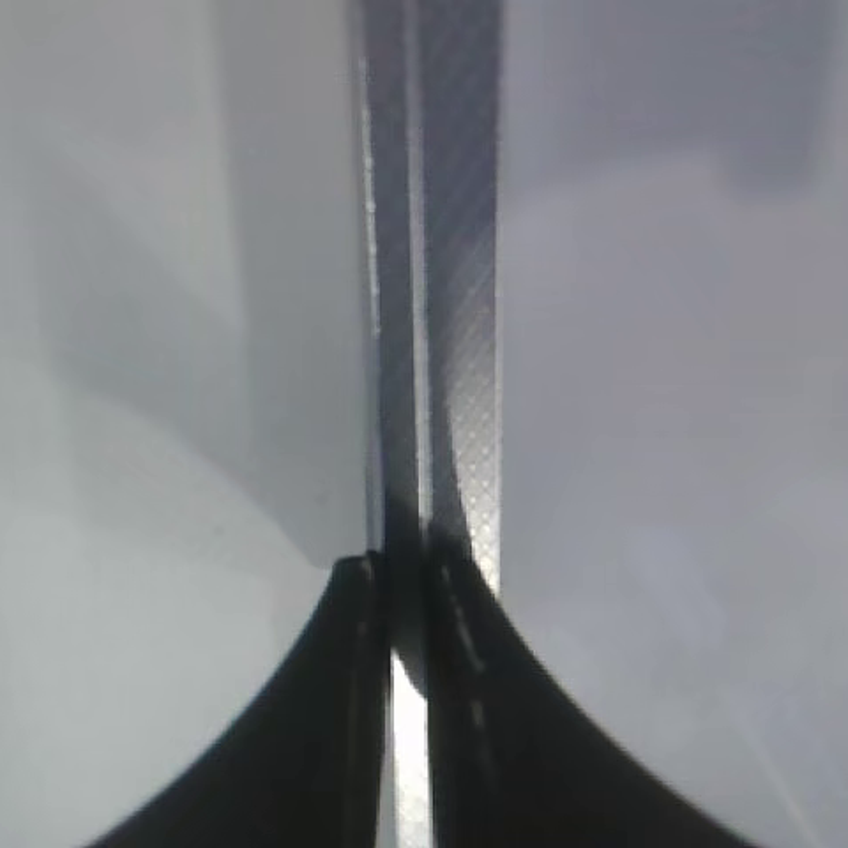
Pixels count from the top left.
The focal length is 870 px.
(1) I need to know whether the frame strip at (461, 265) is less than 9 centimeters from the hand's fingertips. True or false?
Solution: True.
